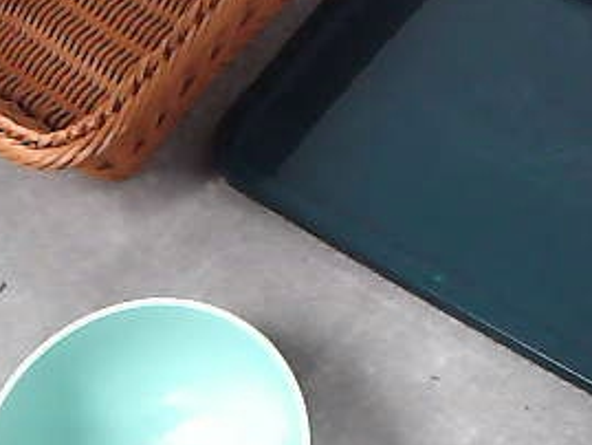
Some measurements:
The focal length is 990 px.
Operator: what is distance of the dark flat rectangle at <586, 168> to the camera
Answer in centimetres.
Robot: About 40.7 centimetres.
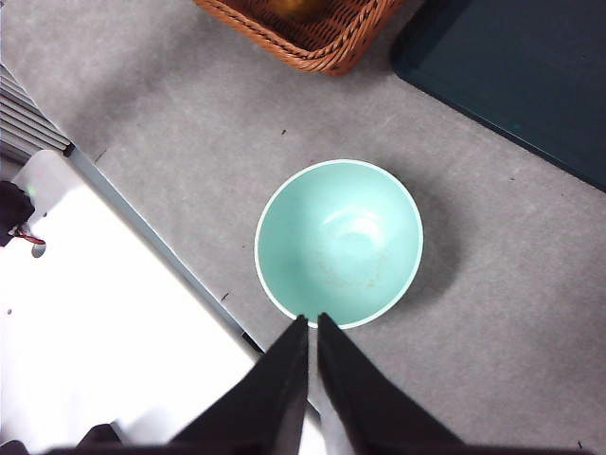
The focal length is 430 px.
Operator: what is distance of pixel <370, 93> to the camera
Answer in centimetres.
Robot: About 37.9 centimetres.
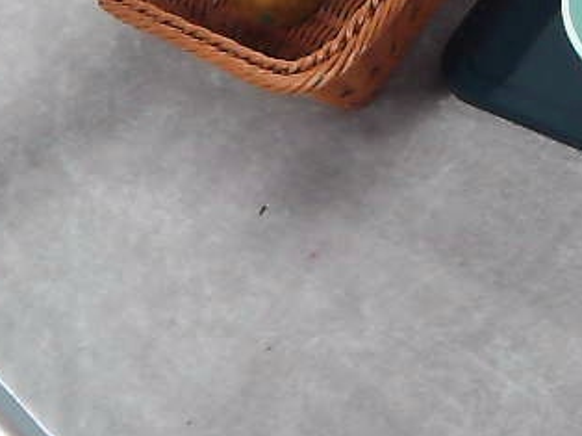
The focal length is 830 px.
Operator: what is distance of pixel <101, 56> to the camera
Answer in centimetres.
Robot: About 55.1 centimetres.
